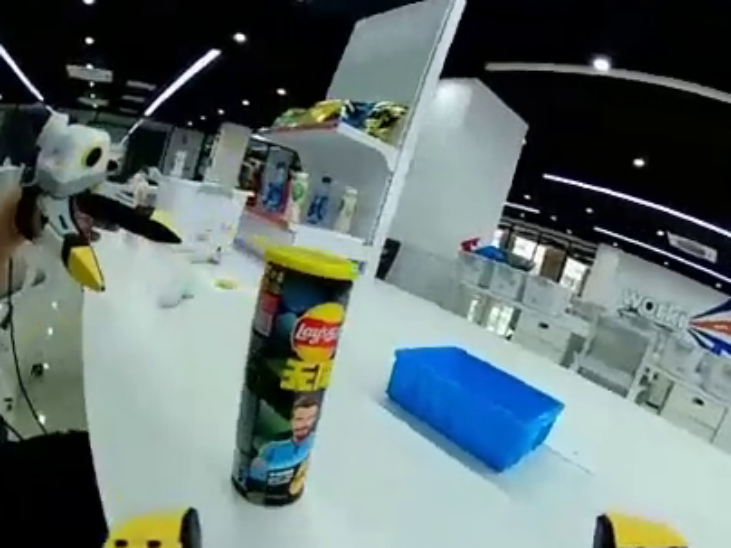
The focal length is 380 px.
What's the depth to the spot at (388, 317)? 105.5 cm.
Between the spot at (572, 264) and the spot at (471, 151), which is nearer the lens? The spot at (471, 151).
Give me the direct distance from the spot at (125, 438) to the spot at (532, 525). 42.6 cm.
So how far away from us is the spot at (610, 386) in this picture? 197.4 cm.
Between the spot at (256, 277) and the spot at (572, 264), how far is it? 563.2 cm.
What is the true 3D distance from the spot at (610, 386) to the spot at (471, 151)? 227.7 cm.
